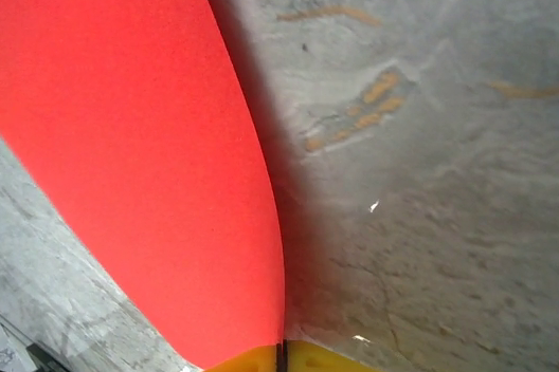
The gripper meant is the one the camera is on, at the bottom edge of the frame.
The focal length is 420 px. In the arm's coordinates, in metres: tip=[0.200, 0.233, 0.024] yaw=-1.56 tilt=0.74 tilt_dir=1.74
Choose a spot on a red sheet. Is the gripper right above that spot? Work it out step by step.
Red sheet: pixel (92, 59)
Spot straight below the gripper: (315, 331)
Gap right in the picture ≈ -0.068 m
Gap up in the picture ≈ 0.057 m
Picture right, in the arm's axes = (cos(yaw), sin(yaw)) = (cos(-1.56), sin(-1.56)) = (0.011, -1.000)
Picture up, in the arm's axes = (-sin(yaw), cos(yaw)) = (1.000, 0.011)
Move = gap right × picture right + gap up × picture up = -0.068 × (0.011, -1.000) + 0.057 × (1.000, 0.011) = (0.056, 0.069) m
Target = tip + move = (0.200, 0.233) + (0.056, 0.069) = (0.256, 0.302) m
Length of the move = √(0.056² + 0.069²) = 0.089 m
Lined up (within 0.02 m)? 0.089 ≥ 0.02, so no
